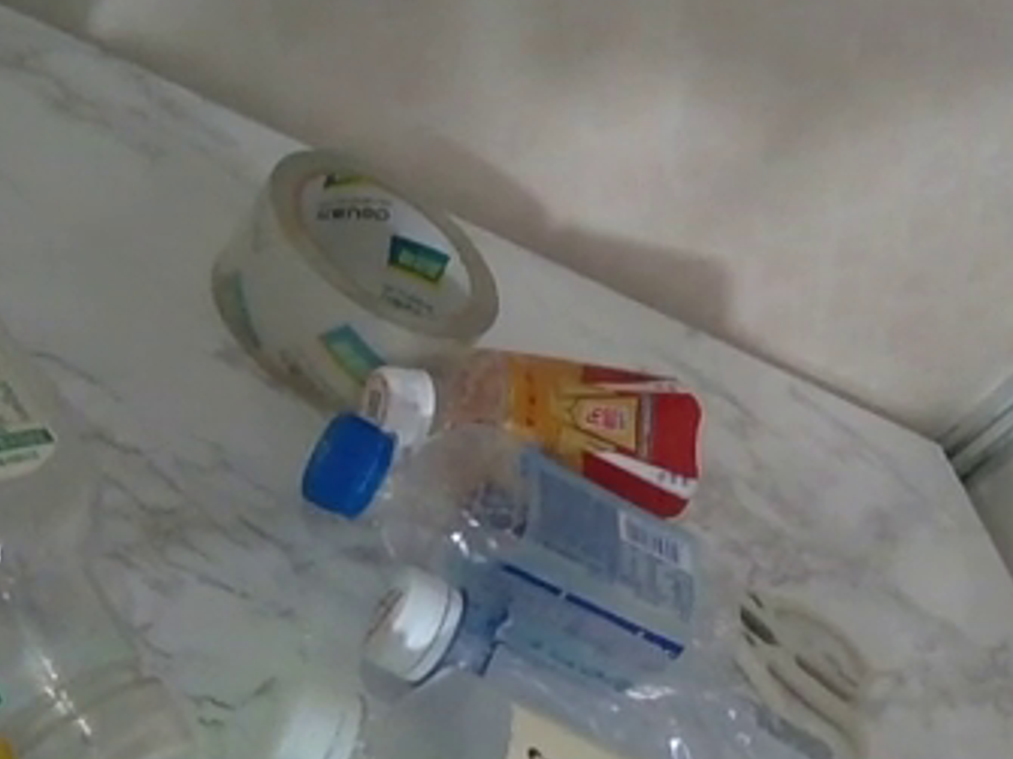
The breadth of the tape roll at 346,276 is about 8.8 centimetres.
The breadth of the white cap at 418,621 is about 2.3 centimetres.
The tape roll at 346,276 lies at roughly 42.6 centimetres from the camera.
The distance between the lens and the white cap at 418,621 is 34.9 centimetres.
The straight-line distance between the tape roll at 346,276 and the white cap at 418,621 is 14.1 centimetres.
